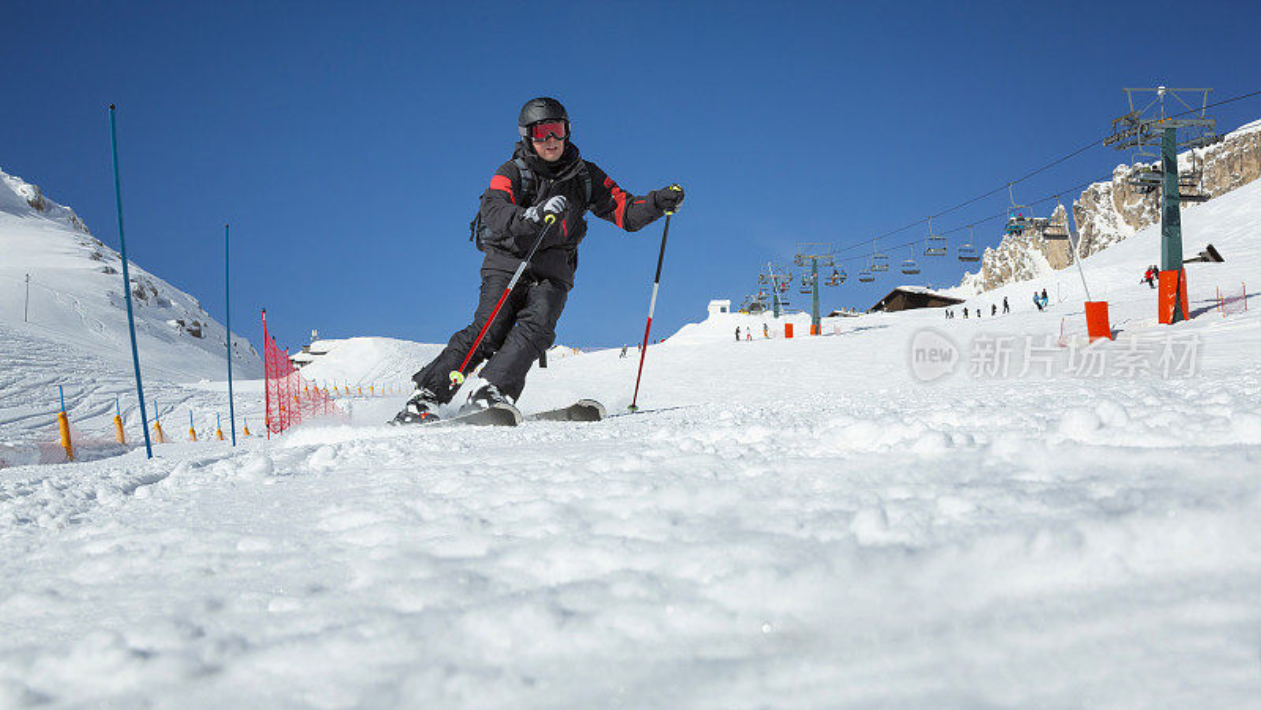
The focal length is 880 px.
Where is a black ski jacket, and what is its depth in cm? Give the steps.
Position in the image: (571, 223)
Edge pixels: (487, 229), (650, 194)
Size in pixels = sqrt((650 - 487)^2 + (229 - 194)^2) = 167 px
Physical size ≈ 85.5 cm
Distance from the camera = focal length * physical size / size in pixels = 880 * 85.5 / 167 = 450.5 cm
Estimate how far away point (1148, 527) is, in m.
1.533
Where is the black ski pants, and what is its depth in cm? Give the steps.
Position in the image: (502, 336)
Edge pixels: (434, 393), (563, 286)
Size in pixels = sqrt((563 - 434)^2 + (393 - 286)^2) = 168 px
Physical size ≈ 84.5 cm
Distance from the camera = focal length * physical size / size in pixels = 880 * 84.5 / 168 = 442.6 cm
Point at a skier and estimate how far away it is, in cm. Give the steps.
Position in the image: (549, 275)
Edge pixels: (429, 417), (568, 114)
Size in pixels = sqrt((568 - 429)^2 + (417 - 114)^2) = 333 px
Physical size ≈ 168.5 cm
Distance from the camera = focal length * physical size / size in pixels = 880 * 168.5 / 333 = 445.3 cm
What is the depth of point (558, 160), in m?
4.533
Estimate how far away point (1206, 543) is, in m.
1.513
